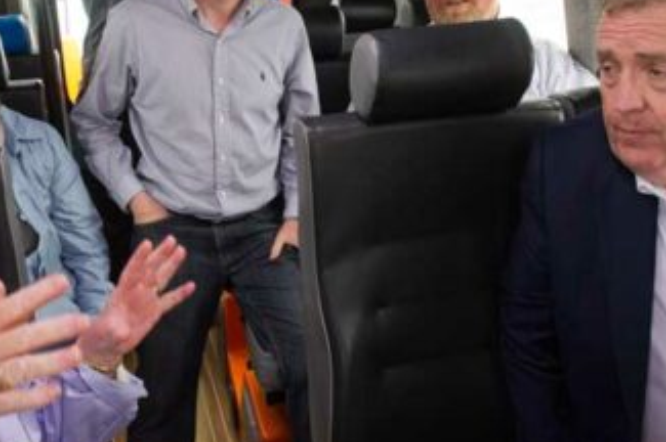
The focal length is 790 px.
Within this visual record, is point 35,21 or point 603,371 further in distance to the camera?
point 35,21

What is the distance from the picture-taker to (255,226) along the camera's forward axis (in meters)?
2.31

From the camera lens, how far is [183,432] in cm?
223

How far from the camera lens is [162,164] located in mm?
2299

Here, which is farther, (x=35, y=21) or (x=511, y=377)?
(x=35, y=21)

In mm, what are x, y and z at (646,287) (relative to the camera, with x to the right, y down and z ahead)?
(554, 119, 1462)

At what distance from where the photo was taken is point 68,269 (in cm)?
238

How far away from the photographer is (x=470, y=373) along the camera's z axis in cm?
175

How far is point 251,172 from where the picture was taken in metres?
2.32

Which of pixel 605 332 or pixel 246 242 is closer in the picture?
pixel 605 332

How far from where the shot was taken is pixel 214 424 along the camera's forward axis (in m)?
3.34

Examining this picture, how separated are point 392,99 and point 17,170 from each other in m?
1.27

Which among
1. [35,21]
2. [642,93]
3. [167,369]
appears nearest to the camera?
[642,93]

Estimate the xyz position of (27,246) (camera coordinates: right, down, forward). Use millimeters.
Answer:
(-848, 72, 2138)

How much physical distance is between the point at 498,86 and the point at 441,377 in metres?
0.63

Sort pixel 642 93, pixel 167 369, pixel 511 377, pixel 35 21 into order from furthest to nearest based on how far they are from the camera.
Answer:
pixel 35 21 > pixel 167 369 > pixel 511 377 > pixel 642 93

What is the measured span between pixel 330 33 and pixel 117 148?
1983mm

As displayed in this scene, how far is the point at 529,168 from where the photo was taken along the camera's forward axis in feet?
5.31

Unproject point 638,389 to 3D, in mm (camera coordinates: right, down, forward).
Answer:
(552, 309, 1495)

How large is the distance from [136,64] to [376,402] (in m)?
1.22

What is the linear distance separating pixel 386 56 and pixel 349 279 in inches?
17.7

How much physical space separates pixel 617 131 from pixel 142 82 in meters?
1.36

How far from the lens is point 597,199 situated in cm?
151
